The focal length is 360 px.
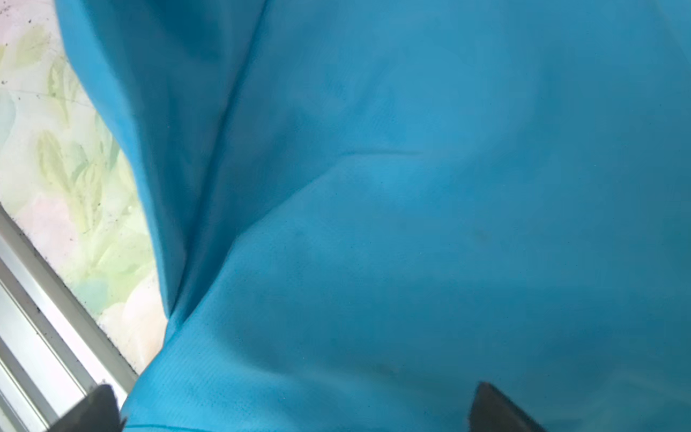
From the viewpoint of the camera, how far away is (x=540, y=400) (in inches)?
5.57

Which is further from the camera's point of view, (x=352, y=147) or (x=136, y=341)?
(x=136, y=341)

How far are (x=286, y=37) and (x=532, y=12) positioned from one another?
10.5cm

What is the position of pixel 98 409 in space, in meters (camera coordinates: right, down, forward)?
(-0.057, 0.042, 0.078)

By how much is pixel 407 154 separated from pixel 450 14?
0.210 ft

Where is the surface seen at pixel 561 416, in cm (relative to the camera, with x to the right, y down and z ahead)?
(7.4, 6.5, 14.2)

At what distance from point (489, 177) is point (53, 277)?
22.9 cm

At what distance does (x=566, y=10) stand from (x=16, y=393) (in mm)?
329

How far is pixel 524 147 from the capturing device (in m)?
0.15

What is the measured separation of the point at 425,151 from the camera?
15.4 centimetres

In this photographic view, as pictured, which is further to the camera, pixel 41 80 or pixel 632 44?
pixel 41 80

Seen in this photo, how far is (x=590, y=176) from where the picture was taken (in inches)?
6.00

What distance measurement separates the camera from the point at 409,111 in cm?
15.8

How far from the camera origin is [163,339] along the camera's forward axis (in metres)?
0.18

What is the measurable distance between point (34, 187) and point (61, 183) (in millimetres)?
19

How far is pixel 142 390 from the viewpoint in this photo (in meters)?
0.14

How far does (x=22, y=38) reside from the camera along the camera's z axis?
18.7 cm

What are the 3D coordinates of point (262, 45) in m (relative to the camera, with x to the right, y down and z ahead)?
(-0.040, -0.076, 0.164)

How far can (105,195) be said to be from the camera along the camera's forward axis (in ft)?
0.60

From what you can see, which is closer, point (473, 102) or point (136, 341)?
point (473, 102)
